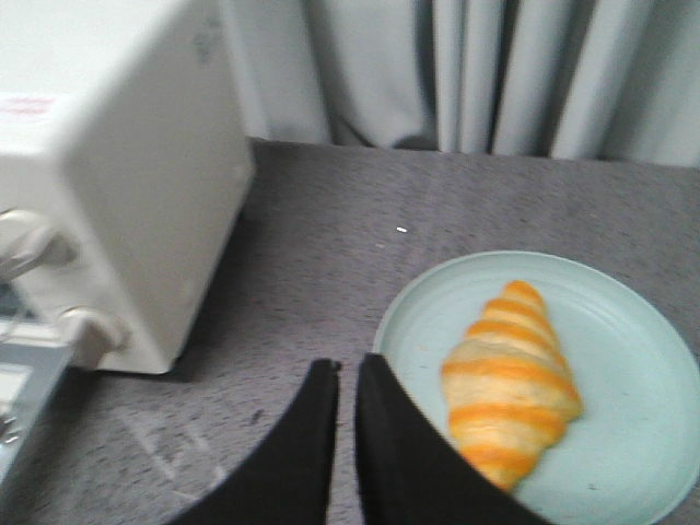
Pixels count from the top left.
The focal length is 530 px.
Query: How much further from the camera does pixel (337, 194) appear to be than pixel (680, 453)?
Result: 19.2 cm
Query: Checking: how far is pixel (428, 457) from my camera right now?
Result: 7.5 cm
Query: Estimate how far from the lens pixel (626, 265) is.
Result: 41.7 cm
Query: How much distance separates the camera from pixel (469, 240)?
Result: 44.5 cm
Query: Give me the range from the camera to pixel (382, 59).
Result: 50.4 cm
